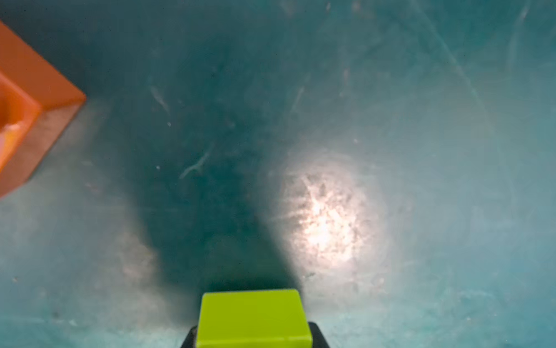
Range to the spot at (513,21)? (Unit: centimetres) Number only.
7.5
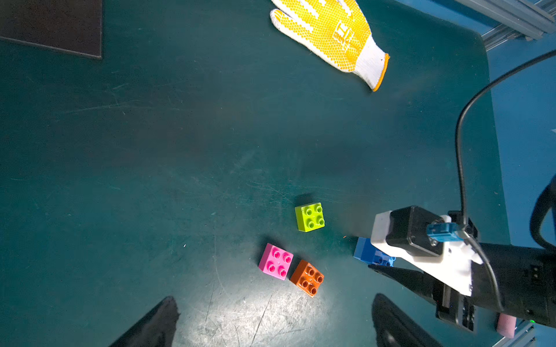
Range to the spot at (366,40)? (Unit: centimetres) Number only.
31.9
